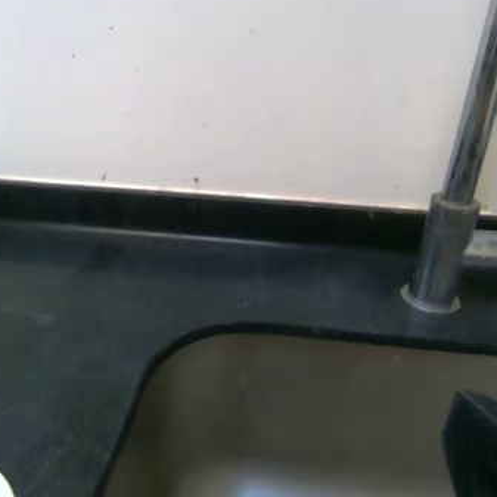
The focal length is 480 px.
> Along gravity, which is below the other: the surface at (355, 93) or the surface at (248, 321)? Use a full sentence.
Of the surface at (355, 93) and the surface at (248, 321), the surface at (248, 321) is lower.
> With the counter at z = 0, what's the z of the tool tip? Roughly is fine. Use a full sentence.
The tool tip's height over the counter is 160 millimeters.
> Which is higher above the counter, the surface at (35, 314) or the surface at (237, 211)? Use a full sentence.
The one that's higher is the surface at (237, 211).
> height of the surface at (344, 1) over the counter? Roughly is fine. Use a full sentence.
The surface at (344, 1) is 220 millimeters above the counter.
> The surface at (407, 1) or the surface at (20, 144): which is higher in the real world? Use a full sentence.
Of the surface at (407, 1) and the surface at (20, 144), the surface at (407, 1) is higher.
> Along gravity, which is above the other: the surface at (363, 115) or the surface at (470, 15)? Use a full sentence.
Of the surface at (363, 115) and the surface at (470, 15), the surface at (470, 15) is higher.
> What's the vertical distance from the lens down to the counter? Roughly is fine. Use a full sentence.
The lens's height over the counter is 236 millimeters.
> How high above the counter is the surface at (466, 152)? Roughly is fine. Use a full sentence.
Measured up from the counter, the surface at (466, 152) is at 127 millimeters.
